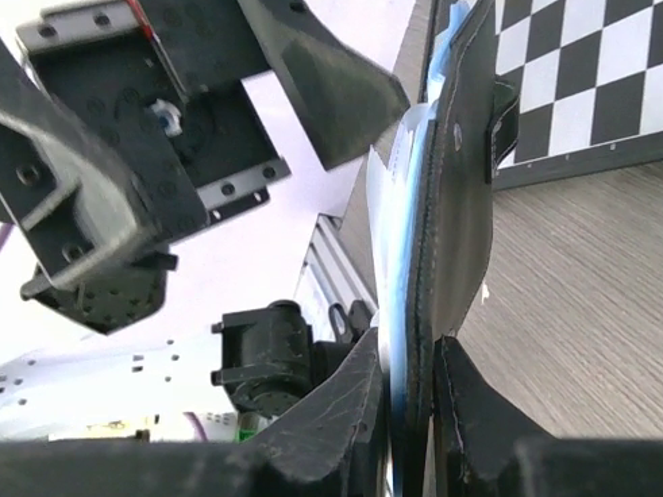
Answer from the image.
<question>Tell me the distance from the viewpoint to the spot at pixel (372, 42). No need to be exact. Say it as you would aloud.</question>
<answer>Seventy-one centimetres</answer>
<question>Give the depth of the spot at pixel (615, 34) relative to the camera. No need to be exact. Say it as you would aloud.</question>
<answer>Thirty-one centimetres</answer>
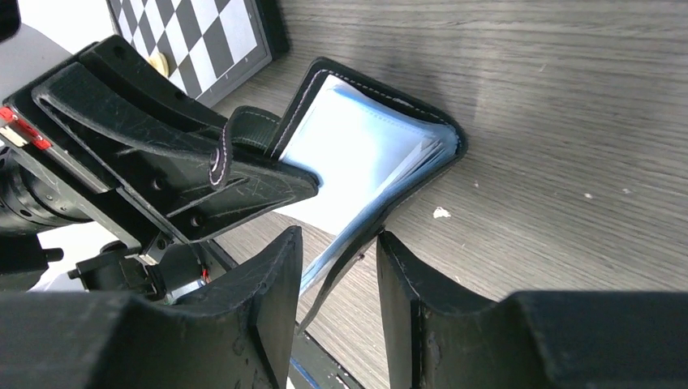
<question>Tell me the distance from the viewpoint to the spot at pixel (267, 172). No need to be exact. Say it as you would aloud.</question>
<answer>Seventeen centimetres</answer>
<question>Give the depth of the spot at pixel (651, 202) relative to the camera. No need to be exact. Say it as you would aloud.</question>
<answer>Twelve centimetres</answer>
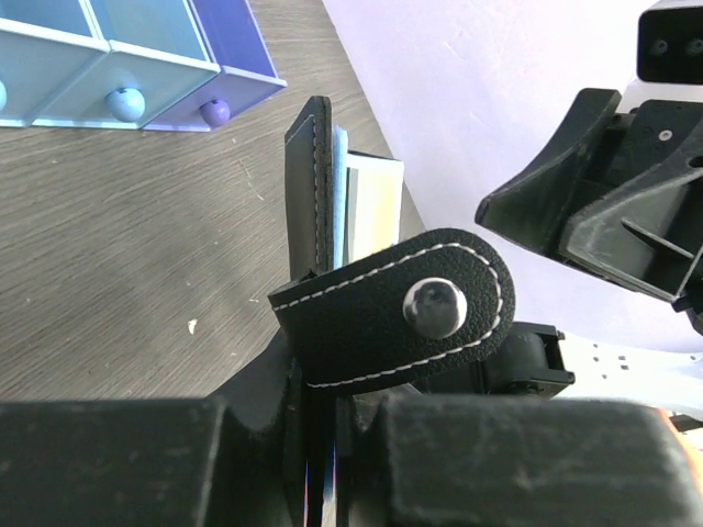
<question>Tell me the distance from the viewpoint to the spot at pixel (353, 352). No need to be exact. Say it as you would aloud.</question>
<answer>Eight centimetres</answer>
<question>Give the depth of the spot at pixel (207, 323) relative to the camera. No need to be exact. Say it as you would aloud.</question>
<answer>Thirty centimetres</answer>
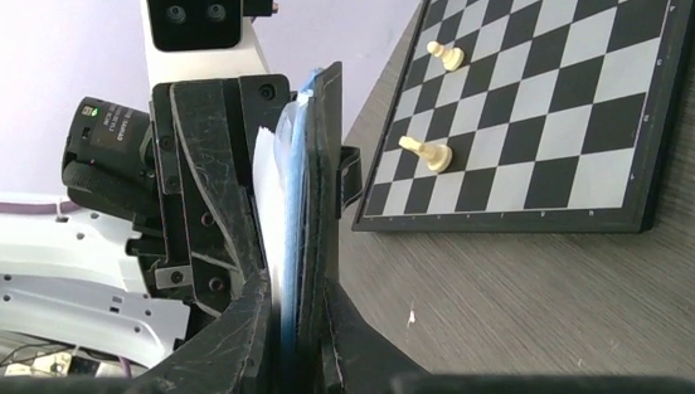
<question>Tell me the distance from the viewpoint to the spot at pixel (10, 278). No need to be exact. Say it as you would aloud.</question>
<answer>Forty-two centimetres</answer>
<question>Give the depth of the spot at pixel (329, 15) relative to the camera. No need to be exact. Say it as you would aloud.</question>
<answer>Seventy-three centimetres</answer>
